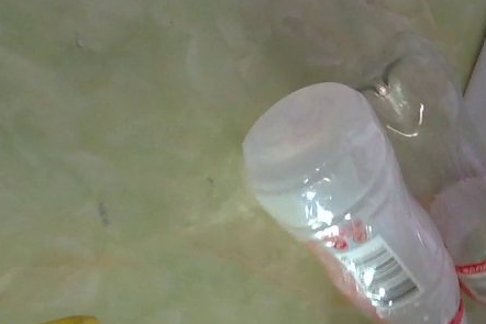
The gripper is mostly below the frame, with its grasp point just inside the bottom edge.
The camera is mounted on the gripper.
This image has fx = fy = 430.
(1) To get my fingers lined up with the bottle at (321, 166), which way and how far do I move sideways? Reply in plain English.
Solution: The sideways correction needed to align the end effector with the bottle at (321, 166) is 0.9 cm to the right.
(2) What distance along the pointing axis separates the jaws from the bottle at (321, 166)? Reply in plain English.
Solution: Ignoring sideways offset, the bottle at (321, 166) is ahead of the fingertips along the tool axis by 5.9 cm.
